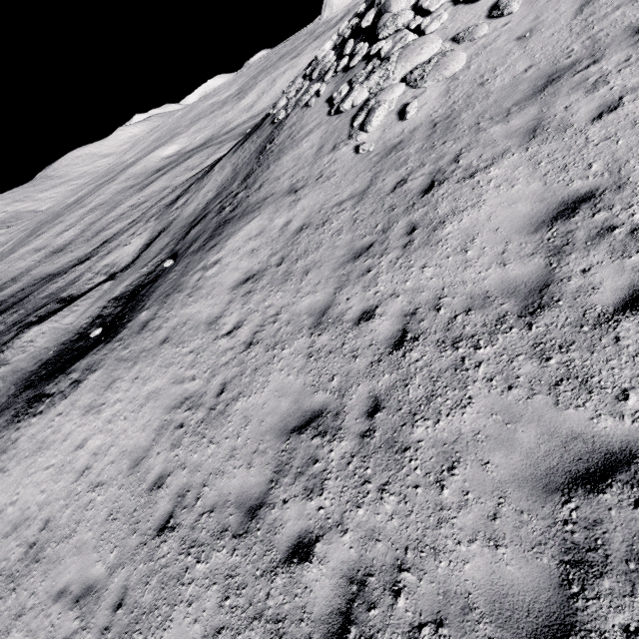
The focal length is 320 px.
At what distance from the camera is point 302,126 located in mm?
15500

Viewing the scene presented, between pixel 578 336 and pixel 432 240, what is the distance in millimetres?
3262

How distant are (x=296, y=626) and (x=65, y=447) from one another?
9.31 meters

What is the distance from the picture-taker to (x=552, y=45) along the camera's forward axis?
7.82m

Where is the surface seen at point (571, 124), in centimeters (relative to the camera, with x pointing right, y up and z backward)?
(493, 382, -625)

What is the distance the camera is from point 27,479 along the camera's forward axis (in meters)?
9.74

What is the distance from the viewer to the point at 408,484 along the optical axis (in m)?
4.43

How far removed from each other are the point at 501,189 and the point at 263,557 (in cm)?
788

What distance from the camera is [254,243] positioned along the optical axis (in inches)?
453

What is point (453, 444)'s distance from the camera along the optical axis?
4.40 metres

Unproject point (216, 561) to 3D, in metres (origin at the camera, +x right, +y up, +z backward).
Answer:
(-1.71, -4.02, -5.30)

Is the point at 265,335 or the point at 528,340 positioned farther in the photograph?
the point at 265,335

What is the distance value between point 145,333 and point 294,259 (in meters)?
6.48

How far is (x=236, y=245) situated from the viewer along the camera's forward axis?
12148 millimetres

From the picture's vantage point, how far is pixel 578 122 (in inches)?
243

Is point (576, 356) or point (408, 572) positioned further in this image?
point (576, 356)

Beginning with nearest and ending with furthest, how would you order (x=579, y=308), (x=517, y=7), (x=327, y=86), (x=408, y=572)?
(x=408, y=572)
(x=579, y=308)
(x=517, y=7)
(x=327, y=86)

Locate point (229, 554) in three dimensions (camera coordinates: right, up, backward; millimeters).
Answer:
(-1486, -3867, -5254)

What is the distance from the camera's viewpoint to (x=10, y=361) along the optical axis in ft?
63.3

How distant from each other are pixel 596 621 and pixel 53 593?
952cm

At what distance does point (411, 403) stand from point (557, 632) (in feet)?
8.92

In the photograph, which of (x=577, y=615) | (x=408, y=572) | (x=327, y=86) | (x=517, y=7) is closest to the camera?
(x=577, y=615)

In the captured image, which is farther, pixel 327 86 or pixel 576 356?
pixel 327 86
